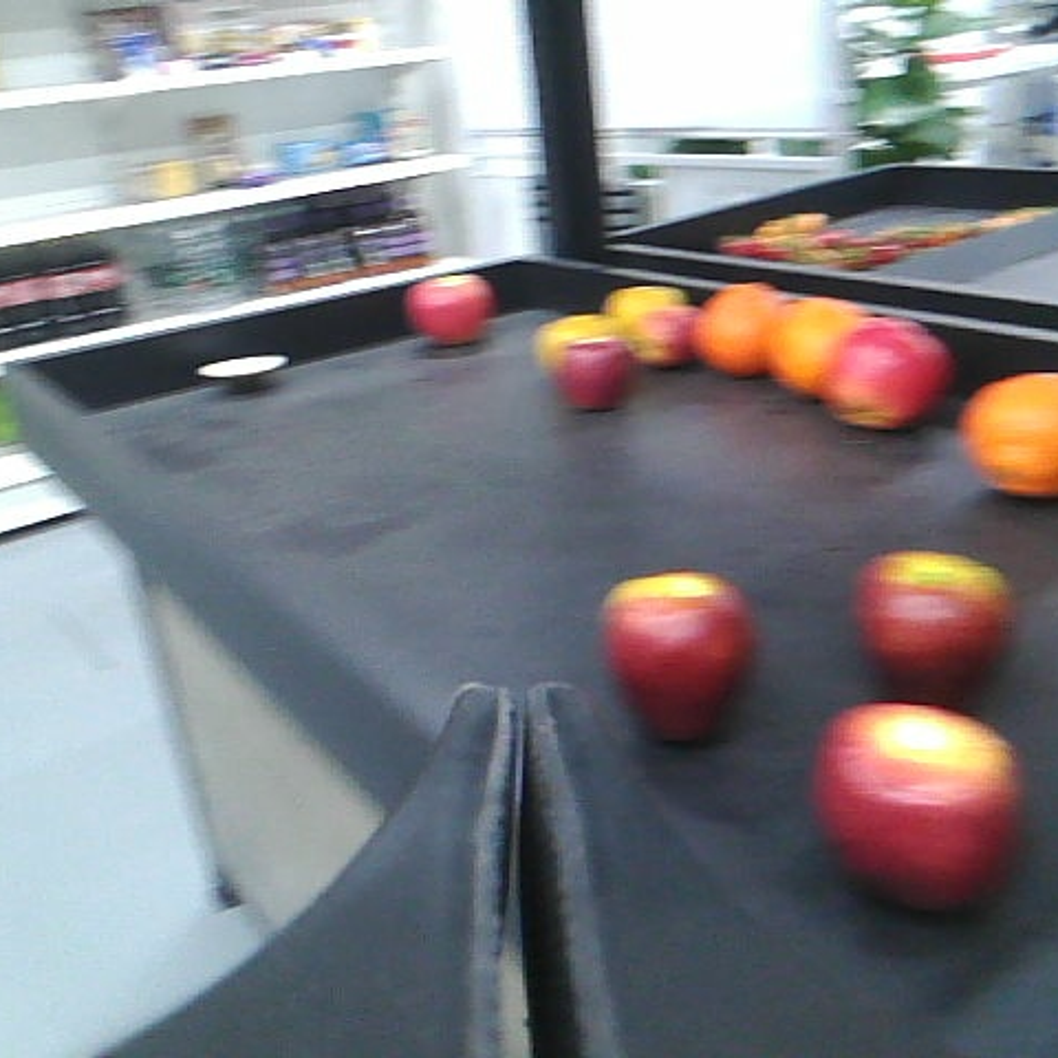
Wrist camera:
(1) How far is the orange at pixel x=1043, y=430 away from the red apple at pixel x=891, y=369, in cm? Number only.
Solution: 17.8
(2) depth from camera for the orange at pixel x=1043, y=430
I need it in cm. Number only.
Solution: 77.0
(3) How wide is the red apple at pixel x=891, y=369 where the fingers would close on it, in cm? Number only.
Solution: 9.8
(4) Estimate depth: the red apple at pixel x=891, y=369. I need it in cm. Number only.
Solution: 92.9
